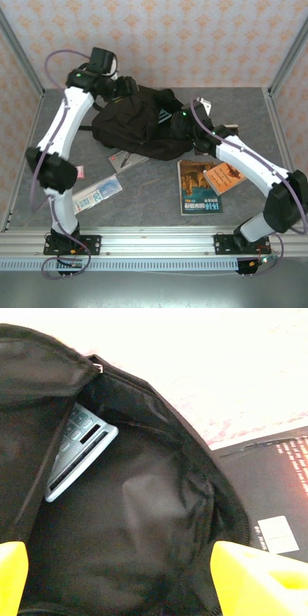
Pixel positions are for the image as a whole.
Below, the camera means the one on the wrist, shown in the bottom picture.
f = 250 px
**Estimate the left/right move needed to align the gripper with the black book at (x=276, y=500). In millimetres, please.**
154 millimeters to the right

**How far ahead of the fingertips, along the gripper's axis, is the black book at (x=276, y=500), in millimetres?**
approximately 132 millimeters

